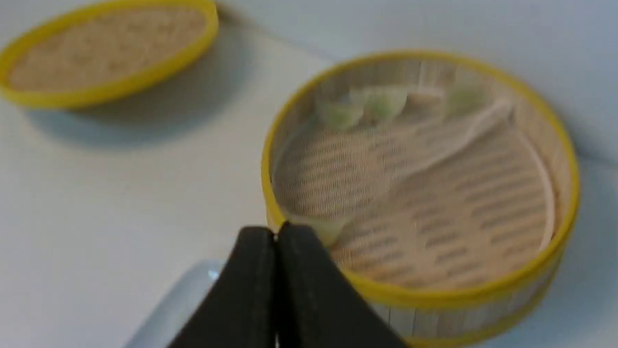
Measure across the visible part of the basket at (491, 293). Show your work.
Actual size ≈ 25.8 cm
Edges: (315, 77), (548, 286)
Size in pixels = √((548 - 315)² + (286 - 77)²) = 313 px
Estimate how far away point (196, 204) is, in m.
0.58
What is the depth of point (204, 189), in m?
0.59
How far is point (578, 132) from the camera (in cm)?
59.0
